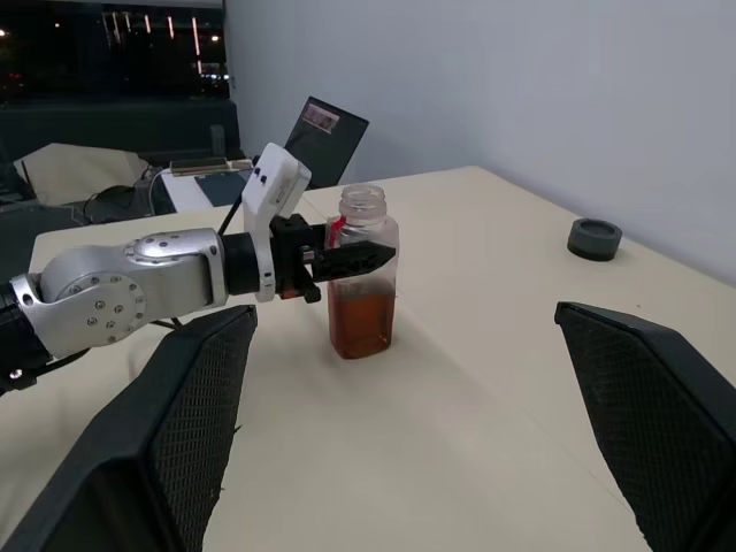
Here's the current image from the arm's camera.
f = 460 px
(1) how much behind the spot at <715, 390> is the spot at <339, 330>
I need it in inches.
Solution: 12.8in.
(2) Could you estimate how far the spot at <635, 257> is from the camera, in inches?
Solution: 23.1in.
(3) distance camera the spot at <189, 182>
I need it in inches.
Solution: 35.8in.
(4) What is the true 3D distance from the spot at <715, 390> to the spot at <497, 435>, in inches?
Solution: 11.9in.
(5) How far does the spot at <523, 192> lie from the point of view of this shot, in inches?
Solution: 30.0in.
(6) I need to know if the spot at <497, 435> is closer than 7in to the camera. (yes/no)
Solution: No.
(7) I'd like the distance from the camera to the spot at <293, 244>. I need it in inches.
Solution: 12.8in.
